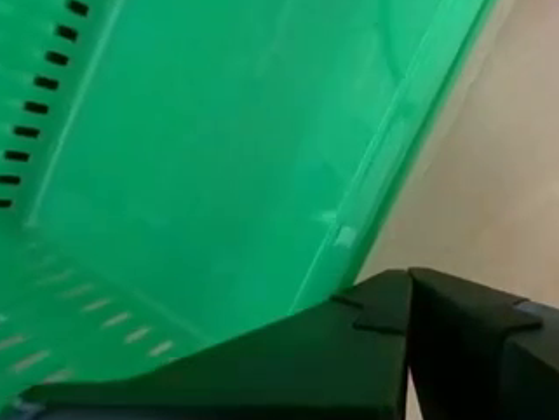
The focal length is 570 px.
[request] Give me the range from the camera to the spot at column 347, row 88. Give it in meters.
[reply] 0.160 meters
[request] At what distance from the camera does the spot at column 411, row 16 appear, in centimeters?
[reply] 15.0 centimeters
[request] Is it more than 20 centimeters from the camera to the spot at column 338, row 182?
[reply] No
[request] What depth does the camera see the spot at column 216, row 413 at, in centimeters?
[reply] 3.5 centimeters
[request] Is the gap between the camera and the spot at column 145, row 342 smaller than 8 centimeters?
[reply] No
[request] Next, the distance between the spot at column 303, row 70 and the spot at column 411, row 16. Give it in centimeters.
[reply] 3.5 centimeters
